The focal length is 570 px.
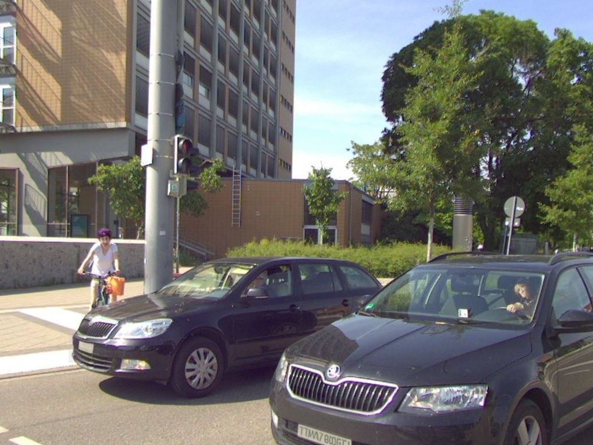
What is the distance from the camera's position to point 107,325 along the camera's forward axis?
228 inches

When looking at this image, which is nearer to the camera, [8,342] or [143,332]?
[143,332]

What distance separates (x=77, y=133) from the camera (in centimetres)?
3295

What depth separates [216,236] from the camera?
35069 millimetres

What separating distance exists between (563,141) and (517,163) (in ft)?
14.5

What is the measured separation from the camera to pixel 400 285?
5.18 metres

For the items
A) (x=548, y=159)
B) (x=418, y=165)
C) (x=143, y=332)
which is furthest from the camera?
(x=548, y=159)

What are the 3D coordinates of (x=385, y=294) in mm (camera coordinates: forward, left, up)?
(5075, -762, -612)

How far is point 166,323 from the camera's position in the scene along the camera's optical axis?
5554 mm

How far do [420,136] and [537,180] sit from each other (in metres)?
28.9

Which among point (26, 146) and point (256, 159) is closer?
point (26, 146)

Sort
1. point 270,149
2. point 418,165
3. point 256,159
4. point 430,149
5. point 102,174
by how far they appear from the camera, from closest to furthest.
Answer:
point 430,149 → point 418,165 → point 102,174 → point 256,159 → point 270,149

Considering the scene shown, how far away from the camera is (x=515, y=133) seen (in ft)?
166

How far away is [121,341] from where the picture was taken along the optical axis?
5.66 metres

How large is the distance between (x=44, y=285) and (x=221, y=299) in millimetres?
11447

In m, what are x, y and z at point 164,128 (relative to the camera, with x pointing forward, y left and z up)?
(8.76, 2.04, 1.39)

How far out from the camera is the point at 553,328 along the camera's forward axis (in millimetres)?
4058

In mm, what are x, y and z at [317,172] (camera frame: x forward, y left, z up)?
(28681, -963, 2355)

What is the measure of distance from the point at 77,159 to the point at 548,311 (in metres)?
32.5

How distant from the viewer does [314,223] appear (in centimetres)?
3477

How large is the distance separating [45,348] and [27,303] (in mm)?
4594

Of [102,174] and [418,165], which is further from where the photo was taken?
[102,174]

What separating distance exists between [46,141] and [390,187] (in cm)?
2559
